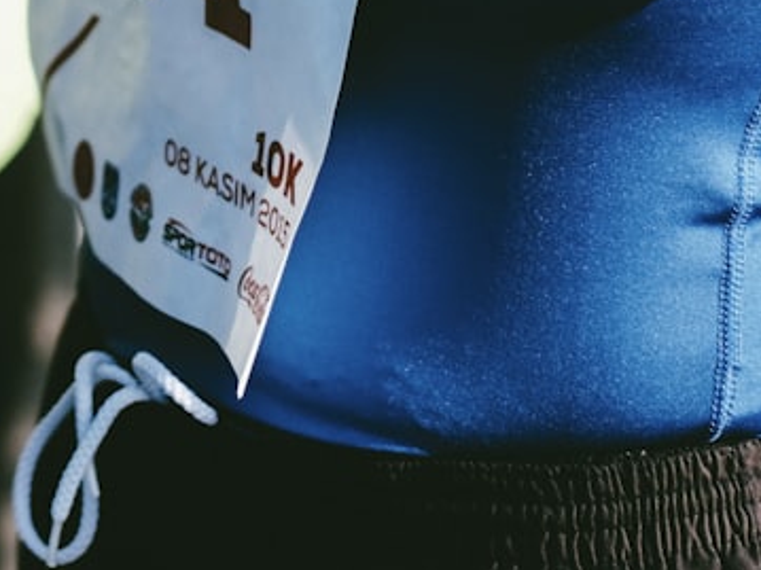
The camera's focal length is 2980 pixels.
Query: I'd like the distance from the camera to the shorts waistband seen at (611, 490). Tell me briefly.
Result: Depth: 35.6 inches.
